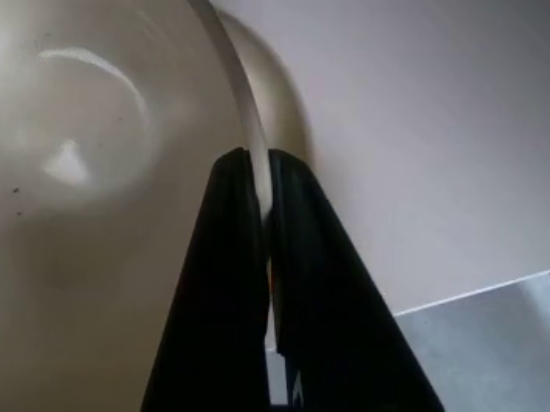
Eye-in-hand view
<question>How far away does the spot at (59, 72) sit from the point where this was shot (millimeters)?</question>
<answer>Around 172 mm</answer>
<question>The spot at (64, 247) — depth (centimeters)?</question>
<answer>Around 18.1 cm</answer>
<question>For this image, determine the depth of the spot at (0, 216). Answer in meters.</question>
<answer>Around 0.177 m</answer>
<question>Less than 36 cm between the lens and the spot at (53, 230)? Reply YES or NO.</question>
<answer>YES</answer>
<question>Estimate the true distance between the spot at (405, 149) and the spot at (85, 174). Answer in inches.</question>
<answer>Around 4.7 in</answer>
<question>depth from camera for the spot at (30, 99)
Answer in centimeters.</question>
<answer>Around 17.4 cm</answer>
